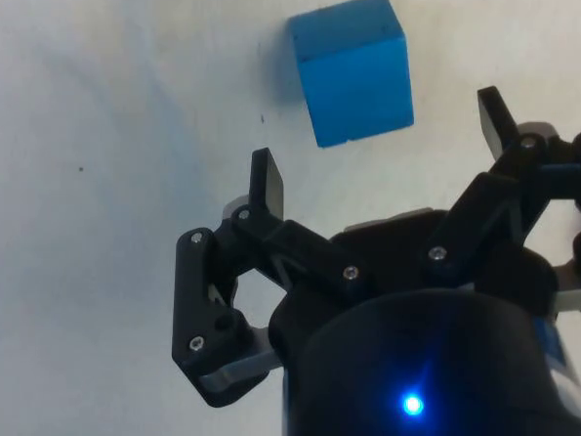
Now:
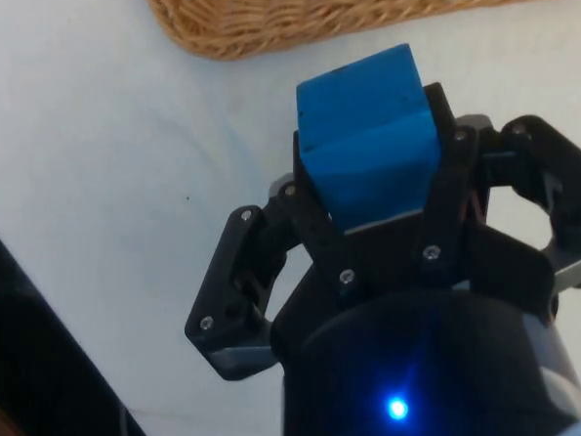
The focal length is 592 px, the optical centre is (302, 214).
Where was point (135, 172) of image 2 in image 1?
[8, 127]
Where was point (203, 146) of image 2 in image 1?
[113, 96]
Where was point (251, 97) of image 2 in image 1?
[189, 33]
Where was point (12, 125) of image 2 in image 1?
out of view
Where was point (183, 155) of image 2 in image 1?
[82, 108]
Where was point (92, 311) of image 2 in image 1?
out of view
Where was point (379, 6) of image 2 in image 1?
out of view
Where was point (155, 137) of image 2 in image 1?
[43, 78]
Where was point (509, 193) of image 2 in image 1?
hidden
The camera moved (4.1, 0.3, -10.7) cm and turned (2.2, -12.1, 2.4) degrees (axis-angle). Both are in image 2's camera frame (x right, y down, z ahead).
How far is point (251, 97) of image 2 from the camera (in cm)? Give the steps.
In image 1: (189, 33)
Lens distortion: small
Without the rotation = (189, 33) rotated by (-2.2, 12.1, -2.4) degrees = (309, 63)
Shift in x = 309 - 251 = 58 px
Pixels from centre = 309 - 302 = 7 px
Depth = (focal length · move right - pixels from centre · move ahead) / shift = (592 · 4.1 - 7 · (-10.7)) / 58 = (2427.2 - (-74.9)) / 58 = 2502.1 / 58 = 43.1 cm
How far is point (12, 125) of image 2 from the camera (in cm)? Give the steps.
In image 1: out of view, so can't triangulate
Estimated depth ≈ 44.8 cm
